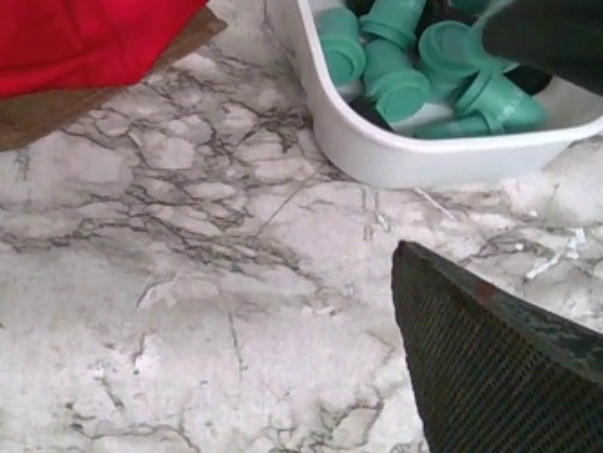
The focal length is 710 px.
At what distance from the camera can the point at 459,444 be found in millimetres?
120

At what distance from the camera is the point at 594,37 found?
268 mm

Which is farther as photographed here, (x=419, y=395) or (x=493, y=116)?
(x=493, y=116)

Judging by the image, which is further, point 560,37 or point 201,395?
point 201,395

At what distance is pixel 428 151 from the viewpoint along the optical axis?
34.0 cm

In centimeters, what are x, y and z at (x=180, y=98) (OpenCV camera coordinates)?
(-7.1, -7.5, 40.6)

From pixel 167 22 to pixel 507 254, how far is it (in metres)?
0.231

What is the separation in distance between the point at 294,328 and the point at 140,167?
0.394 ft

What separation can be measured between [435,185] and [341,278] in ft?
0.249

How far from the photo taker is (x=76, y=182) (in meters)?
0.371

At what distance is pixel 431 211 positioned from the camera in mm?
401

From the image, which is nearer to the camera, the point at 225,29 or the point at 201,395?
the point at 201,395

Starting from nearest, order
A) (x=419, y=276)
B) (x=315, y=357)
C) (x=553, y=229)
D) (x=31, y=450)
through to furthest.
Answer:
1. (x=419, y=276)
2. (x=31, y=450)
3. (x=315, y=357)
4. (x=553, y=229)

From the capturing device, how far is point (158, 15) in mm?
408

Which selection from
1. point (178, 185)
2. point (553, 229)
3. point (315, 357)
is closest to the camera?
point (315, 357)

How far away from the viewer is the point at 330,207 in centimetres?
39.1

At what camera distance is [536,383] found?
95 millimetres

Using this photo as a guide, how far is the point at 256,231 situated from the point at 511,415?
0.281 metres

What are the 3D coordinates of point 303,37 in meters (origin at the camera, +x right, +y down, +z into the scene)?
(0.001, -0.101, 0.375)

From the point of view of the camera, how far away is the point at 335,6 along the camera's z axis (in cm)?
42.5

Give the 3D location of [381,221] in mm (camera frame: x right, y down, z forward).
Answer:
(41, -3, 392)

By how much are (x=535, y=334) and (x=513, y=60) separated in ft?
0.728

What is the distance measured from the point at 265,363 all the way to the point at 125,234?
9.7 centimetres
